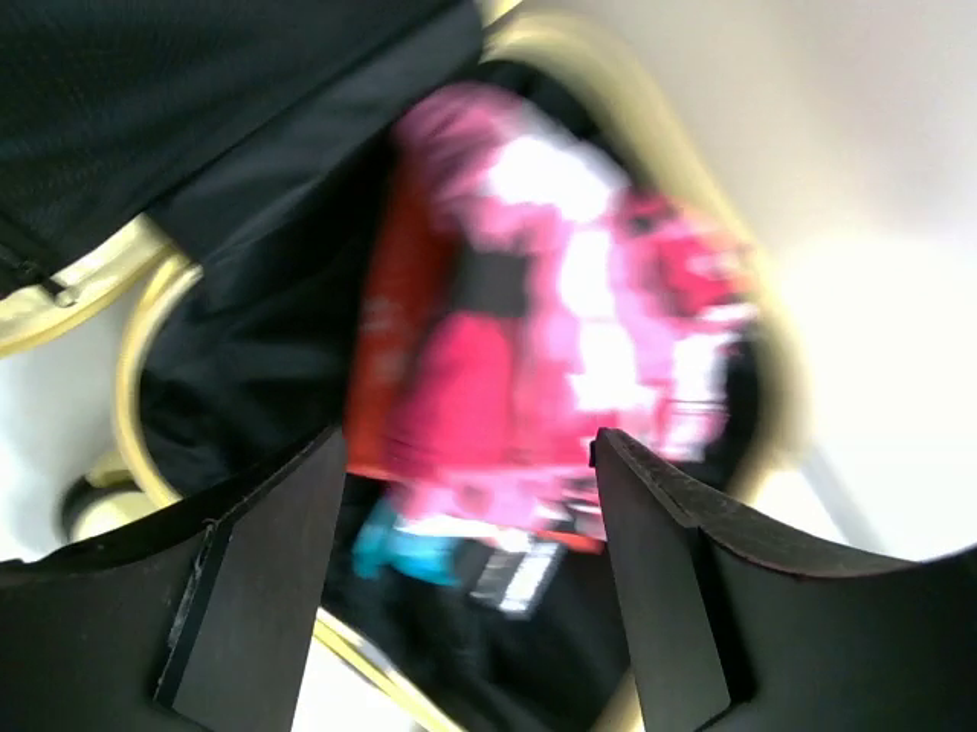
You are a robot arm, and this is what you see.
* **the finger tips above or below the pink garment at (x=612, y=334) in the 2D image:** below
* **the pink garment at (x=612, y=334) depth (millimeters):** 402
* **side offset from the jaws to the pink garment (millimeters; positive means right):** 87
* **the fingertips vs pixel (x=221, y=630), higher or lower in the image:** higher
